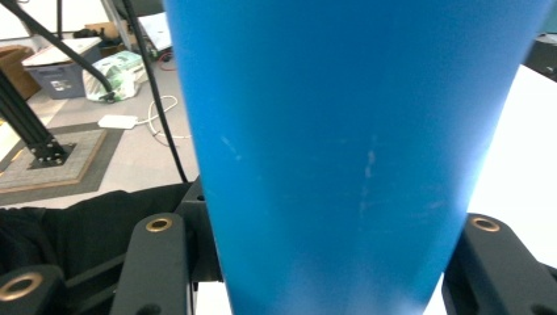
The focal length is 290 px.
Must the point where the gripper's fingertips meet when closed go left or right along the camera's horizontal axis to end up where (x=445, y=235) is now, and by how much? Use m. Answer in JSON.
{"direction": "right", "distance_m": 0.024}

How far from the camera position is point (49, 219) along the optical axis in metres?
0.382

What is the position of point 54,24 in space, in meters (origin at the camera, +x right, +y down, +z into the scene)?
(-1.976, -1.176, 2.506)

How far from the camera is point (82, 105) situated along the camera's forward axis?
1.867 m

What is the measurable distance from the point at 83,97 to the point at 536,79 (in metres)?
2.322

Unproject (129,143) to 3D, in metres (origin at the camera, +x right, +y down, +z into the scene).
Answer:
(-0.793, -0.071, 1.518)

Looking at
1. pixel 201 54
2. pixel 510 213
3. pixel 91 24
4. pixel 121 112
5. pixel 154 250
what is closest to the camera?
pixel 201 54

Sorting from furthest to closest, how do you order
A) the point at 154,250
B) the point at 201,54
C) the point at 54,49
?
1. the point at 54,49
2. the point at 154,250
3. the point at 201,54

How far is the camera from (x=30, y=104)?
76.47 inches

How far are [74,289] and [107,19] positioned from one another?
3023mm

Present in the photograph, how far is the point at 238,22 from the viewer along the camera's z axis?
0.116 feet

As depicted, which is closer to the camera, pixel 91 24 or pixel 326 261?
pixel 326 261

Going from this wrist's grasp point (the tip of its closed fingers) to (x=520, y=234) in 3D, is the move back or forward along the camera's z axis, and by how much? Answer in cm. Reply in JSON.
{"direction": "forward", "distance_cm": 15.2}

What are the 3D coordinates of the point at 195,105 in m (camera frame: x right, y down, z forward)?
(-0.013, -0.008, 0.046)

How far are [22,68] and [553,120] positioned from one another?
2.705m

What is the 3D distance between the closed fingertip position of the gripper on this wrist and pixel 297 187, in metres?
0.067

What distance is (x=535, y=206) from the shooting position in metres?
0.286

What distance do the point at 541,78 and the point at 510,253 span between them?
23.37 inches

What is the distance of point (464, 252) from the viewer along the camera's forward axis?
0.218ft

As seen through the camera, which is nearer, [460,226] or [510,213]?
[460,226]

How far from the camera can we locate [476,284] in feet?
0.197

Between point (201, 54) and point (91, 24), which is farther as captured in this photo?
point (91, 24)

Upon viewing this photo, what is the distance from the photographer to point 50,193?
127.7 centimetres

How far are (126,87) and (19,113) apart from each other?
2.334 feet

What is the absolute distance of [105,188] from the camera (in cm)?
127.2

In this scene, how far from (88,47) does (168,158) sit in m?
1.188

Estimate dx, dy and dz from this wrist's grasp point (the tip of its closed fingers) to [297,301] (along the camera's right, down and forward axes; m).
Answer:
(-0.005, 0.025, -0.051)
